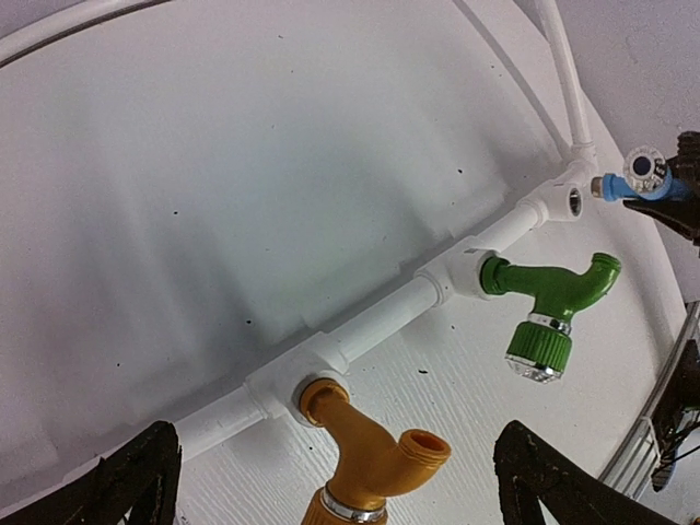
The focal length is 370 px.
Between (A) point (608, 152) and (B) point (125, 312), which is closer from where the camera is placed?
(B) point (125, 312)

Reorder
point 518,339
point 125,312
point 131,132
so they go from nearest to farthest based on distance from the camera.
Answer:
1. point 518,339
2. point 125,312
3. point 131,132

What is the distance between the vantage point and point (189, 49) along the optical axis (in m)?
0.293

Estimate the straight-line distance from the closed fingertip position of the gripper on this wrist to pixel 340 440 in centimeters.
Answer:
6.6

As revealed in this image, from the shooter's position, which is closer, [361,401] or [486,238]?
[361,401]

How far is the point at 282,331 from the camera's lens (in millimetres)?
259

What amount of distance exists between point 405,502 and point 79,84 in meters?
0.452

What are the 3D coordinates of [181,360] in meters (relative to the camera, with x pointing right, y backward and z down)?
(-0.109, -0.233, 0.072)

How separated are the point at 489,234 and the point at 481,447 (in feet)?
0.620

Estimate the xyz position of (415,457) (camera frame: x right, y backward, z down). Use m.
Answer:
(0.027, -0.120, 0.073)

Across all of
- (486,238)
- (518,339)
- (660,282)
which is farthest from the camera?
(660,282)

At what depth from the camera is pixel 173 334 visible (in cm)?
23.6

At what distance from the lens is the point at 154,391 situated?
222mm

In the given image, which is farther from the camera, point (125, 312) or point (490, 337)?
point (490, 337)

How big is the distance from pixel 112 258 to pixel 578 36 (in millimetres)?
718

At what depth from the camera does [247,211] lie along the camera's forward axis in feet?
0.897

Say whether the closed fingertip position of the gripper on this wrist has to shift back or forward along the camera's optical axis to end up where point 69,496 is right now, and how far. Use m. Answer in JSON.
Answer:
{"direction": "back", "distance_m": 0.043}

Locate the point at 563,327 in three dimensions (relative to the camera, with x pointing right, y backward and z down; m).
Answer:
(0.132, -0.190, 0.042)

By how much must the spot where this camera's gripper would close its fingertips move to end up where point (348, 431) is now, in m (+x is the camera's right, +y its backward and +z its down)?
(0.003, -0.060, 0.027)

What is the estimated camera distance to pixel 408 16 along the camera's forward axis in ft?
1.281

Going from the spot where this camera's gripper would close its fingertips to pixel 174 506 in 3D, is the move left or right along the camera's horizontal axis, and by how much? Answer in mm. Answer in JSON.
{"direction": "left", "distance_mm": 49}

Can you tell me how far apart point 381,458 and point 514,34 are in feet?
1.930

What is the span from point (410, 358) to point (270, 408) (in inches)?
4.67

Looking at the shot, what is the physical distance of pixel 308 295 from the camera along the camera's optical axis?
10.68 inches

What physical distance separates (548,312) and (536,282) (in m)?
0.023

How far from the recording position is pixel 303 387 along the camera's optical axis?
19.6cm

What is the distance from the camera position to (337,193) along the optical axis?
29.9cm
